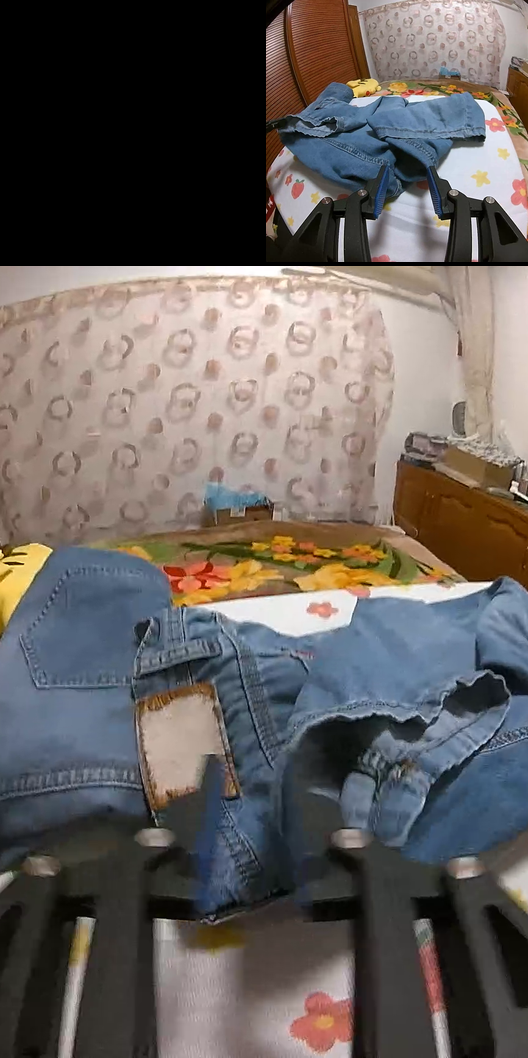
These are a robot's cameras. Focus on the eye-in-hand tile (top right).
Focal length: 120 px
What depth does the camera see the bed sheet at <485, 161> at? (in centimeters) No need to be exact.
17 cm
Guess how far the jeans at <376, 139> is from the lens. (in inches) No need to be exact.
7 in
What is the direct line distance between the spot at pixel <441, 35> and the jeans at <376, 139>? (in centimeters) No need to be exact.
201 cm
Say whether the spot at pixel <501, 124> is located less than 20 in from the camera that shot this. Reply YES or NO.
YES
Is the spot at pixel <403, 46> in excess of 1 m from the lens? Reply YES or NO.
YES
